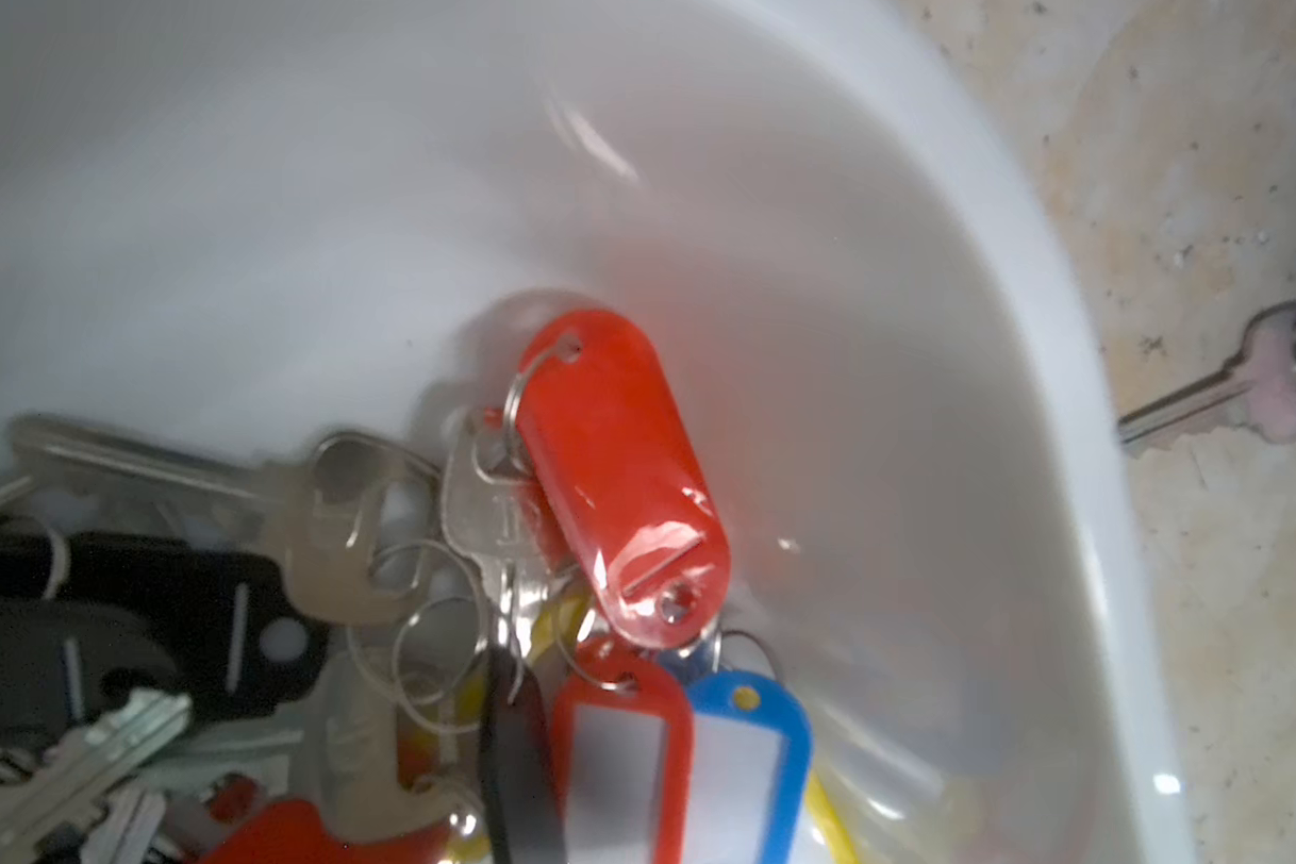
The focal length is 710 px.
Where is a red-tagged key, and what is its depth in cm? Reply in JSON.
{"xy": [600, 424], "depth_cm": 9.7}
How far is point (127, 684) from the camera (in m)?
0.091
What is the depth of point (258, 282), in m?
0.093
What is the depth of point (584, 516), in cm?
9.8
